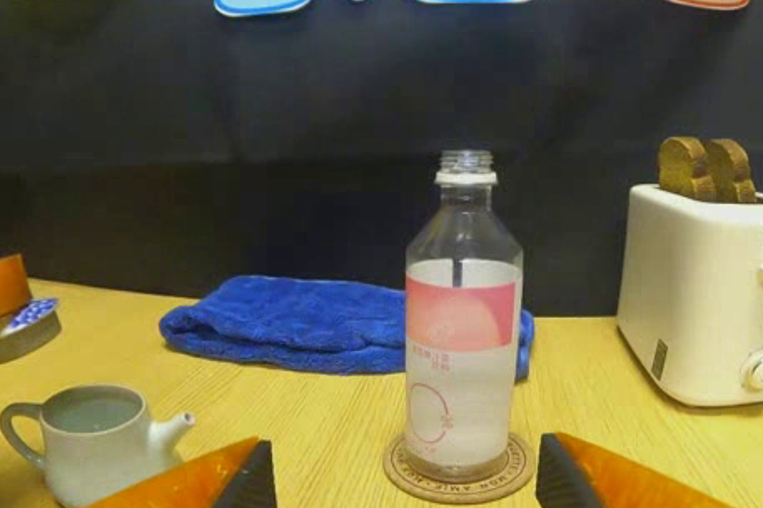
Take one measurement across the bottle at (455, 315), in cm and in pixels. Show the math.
Real size ≈ 5.1 cm
Edges: (404, 314), (517, 318)
Size in pixels = √((517 - 404)² + (318 - 314)²) = 113 px
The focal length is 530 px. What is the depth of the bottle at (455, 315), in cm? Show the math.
Depth = focal length · real size / size in pixels = 530 · 5.1 / 113 = 23.9 cm
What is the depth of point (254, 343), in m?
0.41
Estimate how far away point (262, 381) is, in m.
0.37
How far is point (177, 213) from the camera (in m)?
0.54
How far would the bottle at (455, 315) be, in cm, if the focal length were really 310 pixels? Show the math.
Depth = focal length · real size / size in pixels = 310 · 5.1 / 113 = 14.0 cm
